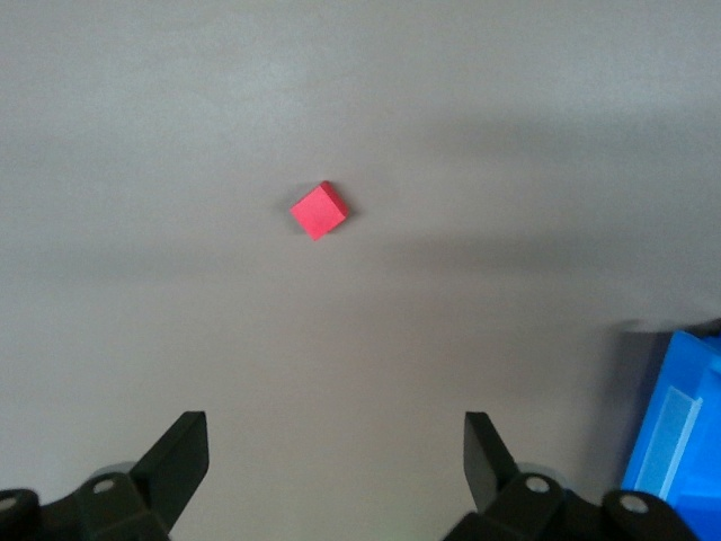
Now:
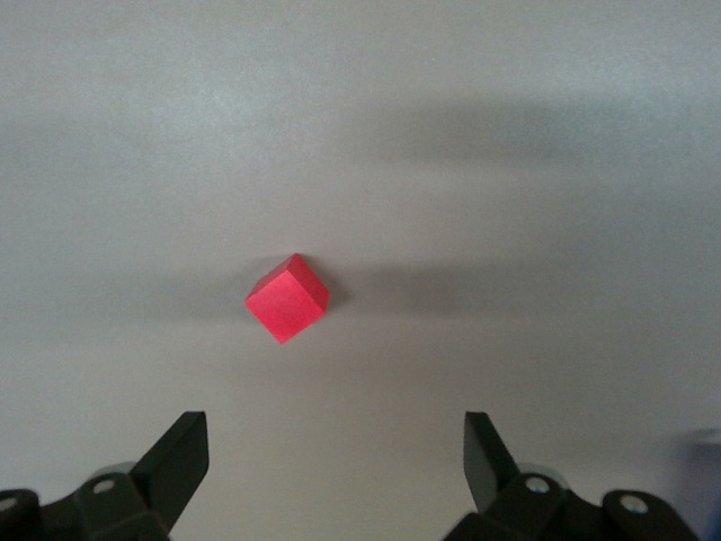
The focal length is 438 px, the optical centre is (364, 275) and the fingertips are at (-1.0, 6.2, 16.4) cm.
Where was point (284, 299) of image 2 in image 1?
[318, 206]
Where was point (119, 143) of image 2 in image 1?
[205, 102]
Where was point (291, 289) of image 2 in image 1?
[321, 202]
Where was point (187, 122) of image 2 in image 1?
[251, 85]
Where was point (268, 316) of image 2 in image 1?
[304, 219]
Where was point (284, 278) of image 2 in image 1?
[316, 195]
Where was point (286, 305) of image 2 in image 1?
[319, 211]
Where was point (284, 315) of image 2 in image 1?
[316, 219]
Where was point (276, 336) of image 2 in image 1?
[310, 234]
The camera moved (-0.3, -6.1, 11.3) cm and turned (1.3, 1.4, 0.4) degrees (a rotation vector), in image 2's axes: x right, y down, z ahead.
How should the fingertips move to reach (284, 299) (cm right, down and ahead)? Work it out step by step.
In image 1: (318, 206)
Lens distortion: small
Without the rotation = (318, 206) rotated by (-1.3, -1.4, -0.4) degrees = (307, 216)
Disparity in y = 216 - 299 = -83 px
Pixels from centre = 216 - 275 = -59 px
Depth = (focal length * move down - pixels from centre * move ahead) / disparity = (438 * (-6.1) - (-59) * 11.3) / (-83) = (-2671.8 - (-666.7)) / (-83) = -2005.1 / (-83) = 24.2 cm
Right of the camera = (x - centre x) * depth / focal length = (284 - 364) * 24.2 / 438 = -4.4 cm
Down from the camera = (y - centre y) * depth / focal length = (299 - 275) * 24.2 / 438 = 1.3 cm
From the fingertips = (right, down, depth) - fingertips = (-4.4, 1.3, 24.2) - (-1.0, 6.2, 16.4) = (-3.4, -4.9, 7.8) cm
If I closed now, would that point be between the fingertips? no
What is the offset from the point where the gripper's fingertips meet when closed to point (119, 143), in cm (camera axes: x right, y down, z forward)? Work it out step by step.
In image 1: (205, 102)
Lens distortion: small
Without the rotation = (205, 102) rotated by (-1.3, -1.4, -0.4) degrees = (193, 113)
Disparity in x = 193 - 119 = 74 px
Pixels from centre = 193 - 364 = -171 px
Depth = (focal length * move right - pixels from centre * move ahead) / disparity = (438 * (-0.3) - (-171) * 11.3) / 74 = (-131.4 - (-1932.3)) / 74 = 1800.9 / 74 = 24.3 cm
Right of the camera = (x - centre x) * depth / focal length = (119 - 364) * 24.3 / 438 = -13.6 cm
Down from the camera = (y - centre y) * depth / focal length = (143 - 275) * 24.3 / 438 = -7.3 cm
From the fingertips = (right, down, depth) - fingertips = (-13.6, -7.3, 24.3) - (-1.0, 6.2, 16.4) = (-12.6, -13.5, 7.9) cm
If I closed now, would that point be between the fingertips? no
